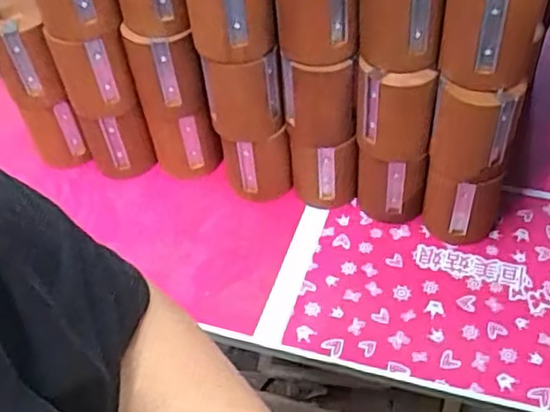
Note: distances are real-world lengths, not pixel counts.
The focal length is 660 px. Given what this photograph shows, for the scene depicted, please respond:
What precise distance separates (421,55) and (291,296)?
279 mm

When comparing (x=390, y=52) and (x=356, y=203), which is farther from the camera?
(x=356, y=203)

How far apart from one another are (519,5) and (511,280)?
295 mm

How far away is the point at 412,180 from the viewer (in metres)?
0.714

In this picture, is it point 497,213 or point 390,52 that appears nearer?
point 390,52

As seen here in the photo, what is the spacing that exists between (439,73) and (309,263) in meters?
0.251

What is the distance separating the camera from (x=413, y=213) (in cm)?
75.2

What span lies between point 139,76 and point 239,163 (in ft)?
0.469

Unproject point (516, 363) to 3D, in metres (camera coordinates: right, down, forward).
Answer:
(0.235, 0.153, 0.624)

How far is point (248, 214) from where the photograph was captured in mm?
787

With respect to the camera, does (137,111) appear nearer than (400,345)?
No

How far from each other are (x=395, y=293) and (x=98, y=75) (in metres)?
0.391

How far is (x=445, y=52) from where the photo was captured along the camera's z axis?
1.956 ft

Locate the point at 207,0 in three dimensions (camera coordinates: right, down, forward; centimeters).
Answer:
(-6.2, -18.8, 60.7)

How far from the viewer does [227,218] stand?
794 mm

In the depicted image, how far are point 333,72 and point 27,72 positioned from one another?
13.81 inches

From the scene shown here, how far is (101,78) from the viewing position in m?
0.719

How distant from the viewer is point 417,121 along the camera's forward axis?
0.648m

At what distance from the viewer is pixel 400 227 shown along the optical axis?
744 millimetres

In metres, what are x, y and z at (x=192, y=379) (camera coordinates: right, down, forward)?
(-0.034, 0.071, 0.271)

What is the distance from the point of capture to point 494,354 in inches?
24.80
